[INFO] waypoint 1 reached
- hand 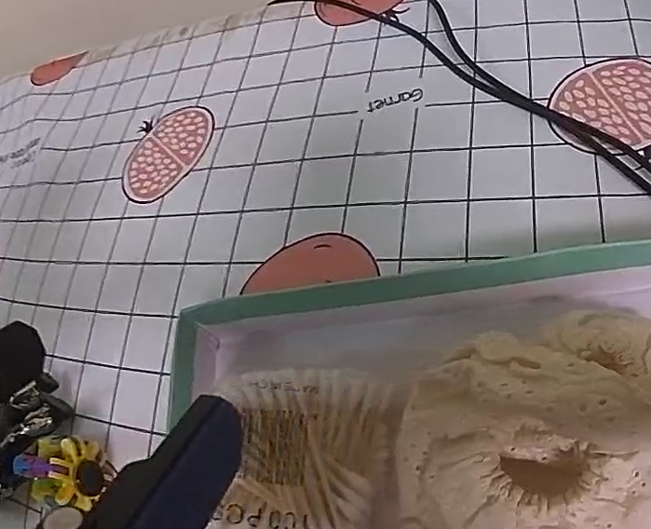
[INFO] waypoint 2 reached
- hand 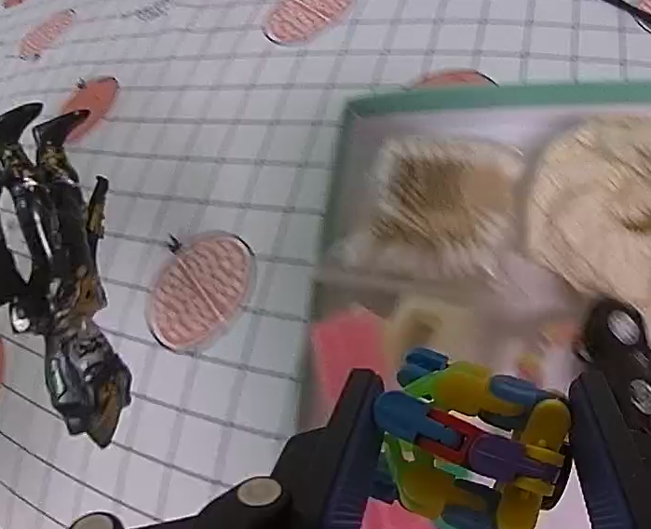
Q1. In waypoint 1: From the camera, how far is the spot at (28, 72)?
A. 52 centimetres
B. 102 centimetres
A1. A. 52 centimetres

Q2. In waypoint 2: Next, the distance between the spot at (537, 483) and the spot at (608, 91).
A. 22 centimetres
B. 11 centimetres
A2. A. 22 centimetres

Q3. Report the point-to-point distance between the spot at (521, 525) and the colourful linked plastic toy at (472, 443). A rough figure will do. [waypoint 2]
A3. 2 centimetres

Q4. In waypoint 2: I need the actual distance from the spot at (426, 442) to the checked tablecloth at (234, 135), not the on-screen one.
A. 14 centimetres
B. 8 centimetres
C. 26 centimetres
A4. C. 26 centimetres

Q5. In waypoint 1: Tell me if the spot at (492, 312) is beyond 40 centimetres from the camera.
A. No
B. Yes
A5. A. No

